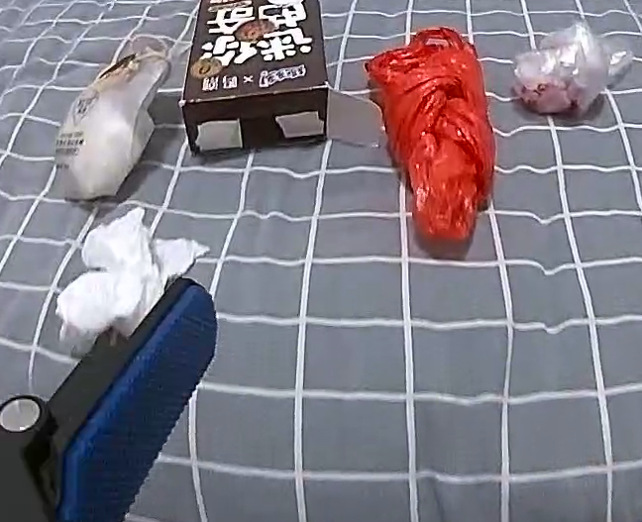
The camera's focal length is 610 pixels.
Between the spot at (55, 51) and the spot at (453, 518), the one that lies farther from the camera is the spot at (55, 51).
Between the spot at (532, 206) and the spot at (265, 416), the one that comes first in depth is the spot at (265, 416).
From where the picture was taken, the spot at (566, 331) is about 11.0 inches away.
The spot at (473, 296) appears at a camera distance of 11.6 inches.
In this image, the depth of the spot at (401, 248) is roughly 12.6 inches.
